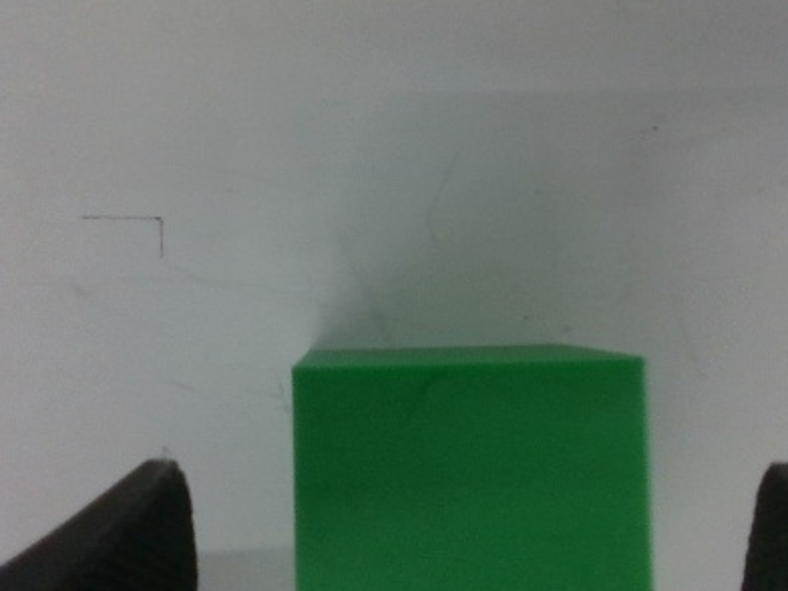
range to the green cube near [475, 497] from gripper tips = 1.3 cm
